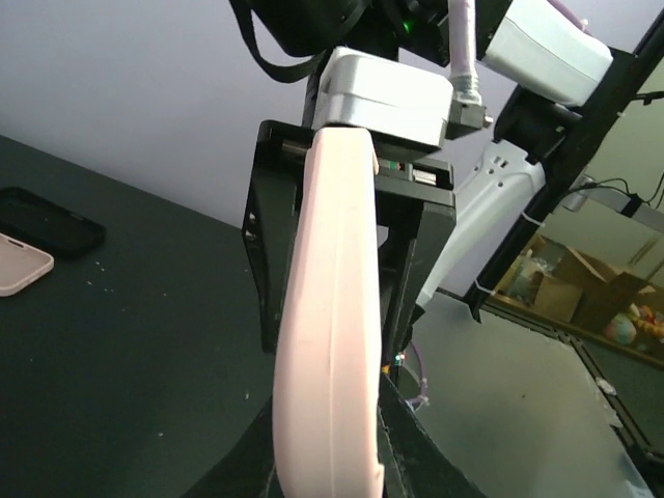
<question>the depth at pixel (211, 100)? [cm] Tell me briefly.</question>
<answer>Its depth is about 69.1 centimetres.</answer>
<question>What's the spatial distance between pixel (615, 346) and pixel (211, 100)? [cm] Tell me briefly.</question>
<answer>They're about 376.4 centimetres apart.</answer>
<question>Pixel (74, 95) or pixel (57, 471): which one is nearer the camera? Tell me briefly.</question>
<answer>Should be pixel (57, 471).</answer>
